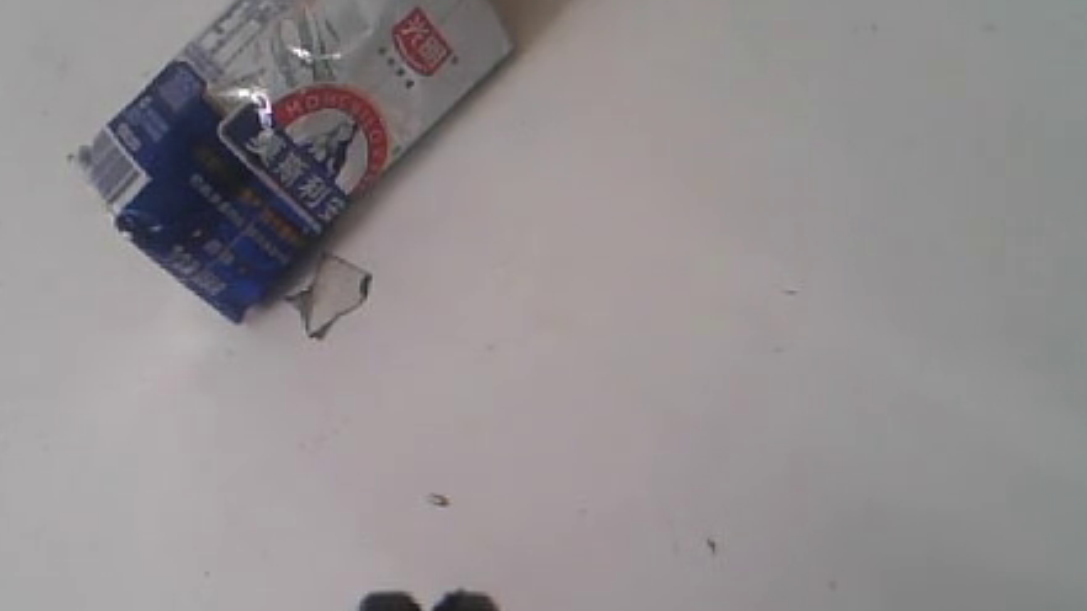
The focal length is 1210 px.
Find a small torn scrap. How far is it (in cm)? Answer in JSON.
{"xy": [341, 289], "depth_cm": 28.7}
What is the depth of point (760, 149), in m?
0.24
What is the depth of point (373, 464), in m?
0.26
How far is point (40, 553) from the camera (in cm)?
29.7
